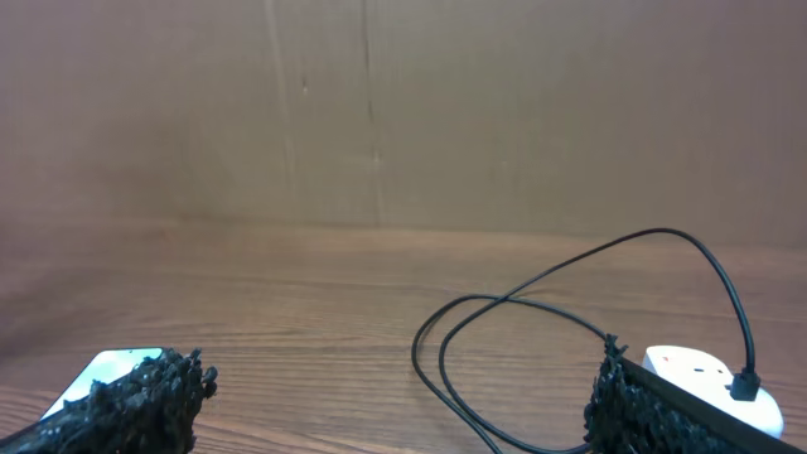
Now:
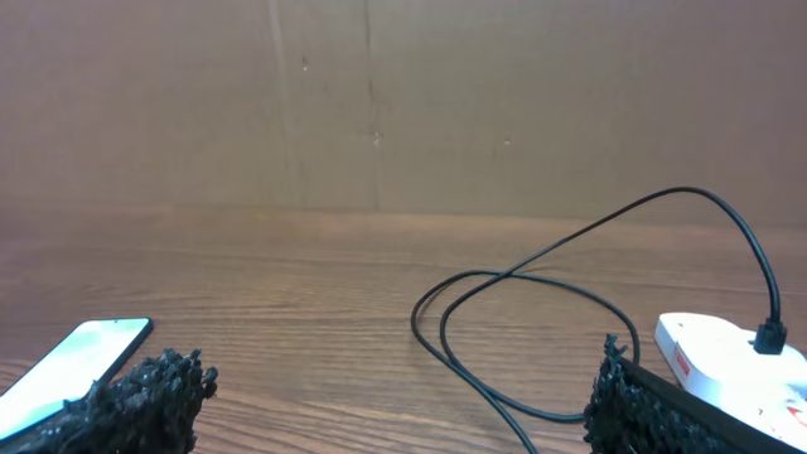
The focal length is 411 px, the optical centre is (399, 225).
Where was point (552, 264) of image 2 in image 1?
[546, 287]
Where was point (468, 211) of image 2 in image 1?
[466, 227]
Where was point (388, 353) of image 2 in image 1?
[391, 384]
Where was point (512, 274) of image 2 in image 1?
[508, 298]
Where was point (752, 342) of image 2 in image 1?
[728, 387]
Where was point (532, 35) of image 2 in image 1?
[529, 61]
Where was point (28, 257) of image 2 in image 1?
[40, 278]
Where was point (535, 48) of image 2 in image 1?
[532, 73]
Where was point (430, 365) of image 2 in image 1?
[430, 396]
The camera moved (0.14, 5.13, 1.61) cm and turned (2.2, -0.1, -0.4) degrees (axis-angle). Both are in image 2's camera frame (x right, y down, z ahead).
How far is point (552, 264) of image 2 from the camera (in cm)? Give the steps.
Same point in image 1: (546, 287)
Lens distortion: small
Corrected for the turn = (546, 287) rotated by (-2.2, 0.1, 0.4) degrees = (547, 304)
Shift in y = 304 − 264 = 40 px
Pixels from centre = 304 − 225 = 79 px
Depth = (focal length × move down − pixels from centre × move ahead) / shift = (411 × 5.13 − 79 × 1.61) / 40 = (2108.43 − 127.19) / 40 = 1981.24 / 40 = 49.5 cm
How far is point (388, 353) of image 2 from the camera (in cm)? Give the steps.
Same point in image 1: (391, 384)
Lens distortion: small
Corrected for the turn = (391, 384) rotated by (-2.2, 0.1, 0.4) degrees = (390, 402)
Shift in y = 402 − 353 = 49 px
Pixels from centre = 402 − 225 = 177 px
Depth = (focal length × move down − pixels from centre × move ahead) / shift = (411 × 5.13 − 177 × 1.61) / 49 = (2108.43 − 284.97) / 49 = 1823.46 / 49 = 37.2 cm
